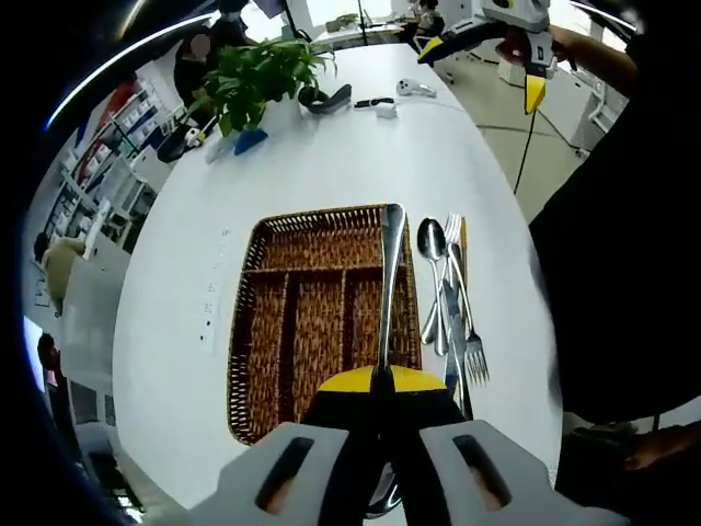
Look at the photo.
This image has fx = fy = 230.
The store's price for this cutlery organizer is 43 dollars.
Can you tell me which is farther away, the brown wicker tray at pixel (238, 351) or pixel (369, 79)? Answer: pixel (369, 79)
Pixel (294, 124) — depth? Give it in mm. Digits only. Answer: 564
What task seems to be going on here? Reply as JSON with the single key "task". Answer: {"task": "sorting cutlery into an organizer"}
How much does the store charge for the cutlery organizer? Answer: 43 dollars
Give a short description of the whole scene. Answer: A gripper with yellow-and-black jaws holds a piece of metal cutlery over a woven, divided basket on a white table. More forks, spoons and knives lie beside the basket, and a leafy plant stands farther back. A person in dark clothing is at the right, with shelves and other people in the room behind.
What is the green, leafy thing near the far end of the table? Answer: A potted plant
